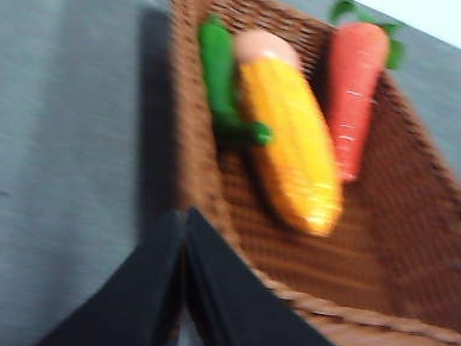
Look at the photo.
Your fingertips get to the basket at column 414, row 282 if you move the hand 13.2cm to the right, 14.2cm down and 15.1cm forward.
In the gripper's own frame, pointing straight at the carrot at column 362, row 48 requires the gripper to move down.
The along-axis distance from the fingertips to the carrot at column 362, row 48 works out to 29.7cm.
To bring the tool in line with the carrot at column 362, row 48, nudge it right.
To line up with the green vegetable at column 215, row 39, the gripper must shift right.
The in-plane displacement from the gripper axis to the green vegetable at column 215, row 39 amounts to 2.2cm to the right and 2.8cm down.
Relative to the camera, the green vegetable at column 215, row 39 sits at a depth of 38.7cm.
